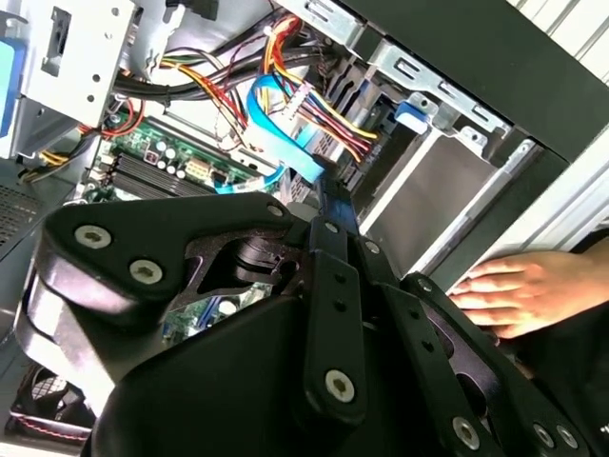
depth check: the spot at [466, 377] beyond the spot at [308, 114]? -> no
Now determine: the spot at [94, 191] or the spot at [193, 32], which is farther from the camera? -> the spot at [94, 191]
Tell me which of the spot at [256, 229] and the spot at [365, 71] sits nearer to the lens. -> the spot at [256, 229]
Tell me the distance from the viewpoint to the spot at [364, 393]. -> 6.6 centimetres
